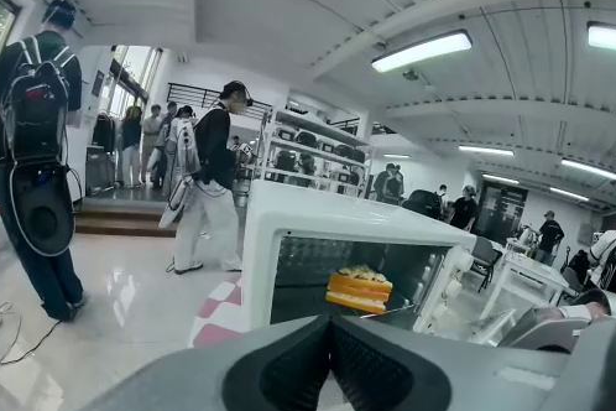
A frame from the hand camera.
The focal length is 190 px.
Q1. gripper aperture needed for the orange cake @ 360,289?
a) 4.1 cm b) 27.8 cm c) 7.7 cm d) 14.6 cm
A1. c) 7.7 cm

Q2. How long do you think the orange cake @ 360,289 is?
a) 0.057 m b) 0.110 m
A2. b) 0.110 m

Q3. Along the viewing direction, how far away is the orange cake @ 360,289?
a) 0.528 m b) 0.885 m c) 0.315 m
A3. c) 0.315 m

